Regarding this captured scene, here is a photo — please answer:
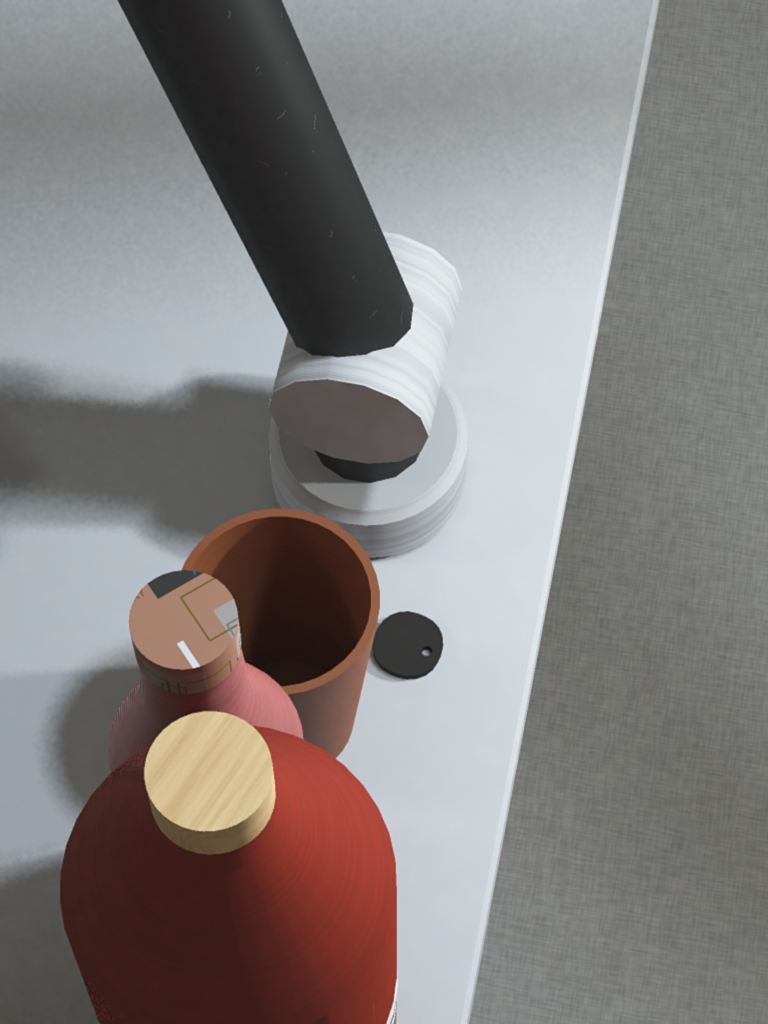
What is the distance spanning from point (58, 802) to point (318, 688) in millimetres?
138

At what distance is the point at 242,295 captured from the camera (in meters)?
1.03

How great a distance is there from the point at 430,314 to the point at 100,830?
0.29 meters

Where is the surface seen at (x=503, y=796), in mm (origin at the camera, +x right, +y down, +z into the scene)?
(43, 102, 935)

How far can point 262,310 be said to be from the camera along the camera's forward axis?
1.03 meters

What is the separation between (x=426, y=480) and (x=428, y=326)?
80mm

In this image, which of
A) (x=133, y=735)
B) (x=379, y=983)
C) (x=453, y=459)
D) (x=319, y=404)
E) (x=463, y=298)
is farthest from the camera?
(x=463, y=298)

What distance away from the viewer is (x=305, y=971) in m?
0.65

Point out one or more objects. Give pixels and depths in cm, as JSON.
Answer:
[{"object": "key", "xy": [407, 645], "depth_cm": 95.8}]

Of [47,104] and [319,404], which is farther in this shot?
[47,104]

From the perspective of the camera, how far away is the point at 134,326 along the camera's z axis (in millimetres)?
1026

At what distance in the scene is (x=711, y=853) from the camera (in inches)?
68.27

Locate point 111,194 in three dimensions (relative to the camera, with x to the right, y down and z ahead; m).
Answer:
(-0.110, -0.129, 1.054)

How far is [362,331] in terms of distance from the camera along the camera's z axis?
34.09 inches

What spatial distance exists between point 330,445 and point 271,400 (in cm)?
3.2

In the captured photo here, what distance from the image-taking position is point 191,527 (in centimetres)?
98.5

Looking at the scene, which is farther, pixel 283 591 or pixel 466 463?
pixel 466 463

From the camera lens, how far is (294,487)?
95.5 cm
